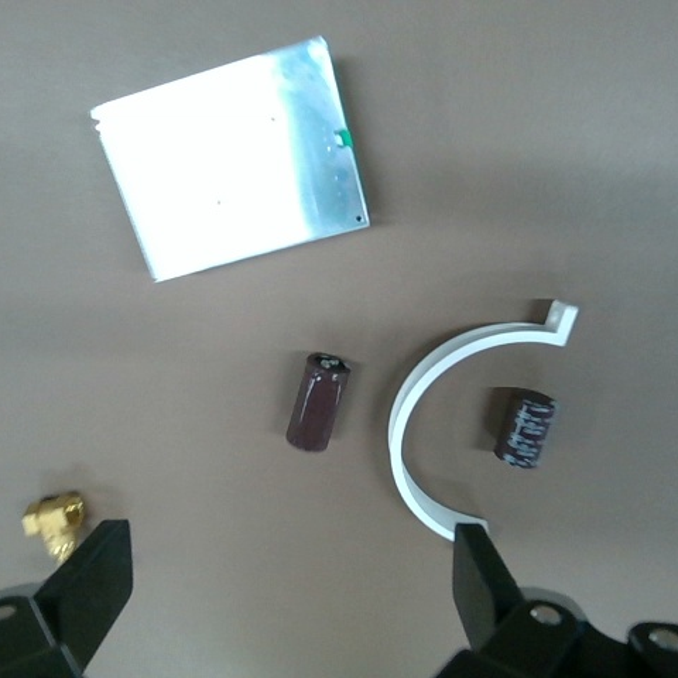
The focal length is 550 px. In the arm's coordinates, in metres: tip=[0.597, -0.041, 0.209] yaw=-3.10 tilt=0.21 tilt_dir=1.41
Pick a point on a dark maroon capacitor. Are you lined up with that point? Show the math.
Dark maroon capacitor: pixel (326, 373)
Spot straight below the gripper: (324, 344)
Error right in the picture: about 0.002 m
Error up in the picture: about -0.013 m
Picture right, in the arm's axes = (cos(yaw), sin(yaw)) = (cos(-3.10), sin(-3.10)) = (-0.999, -0.042)
Picture up, in the arm's axes = (-sin(yaw), cos(yaw)) = (0.042, -0.999)
Move = error right * picture right + error up * picture up = 0.002 * (-0.999, -0.042) + (-0.013) * (0.042, -0.999) = (-0.003, 0.013) m
Goal = tip + move = (0.597, -0.041) + (-0.003, 0.013) = (0.594, -0.028) m
Distance to move = sqrt((-0.003)^2 + 0.013^2) = 0.013 m
Lined up (within 0.02 m)? 0.013 < 0.02, so yes
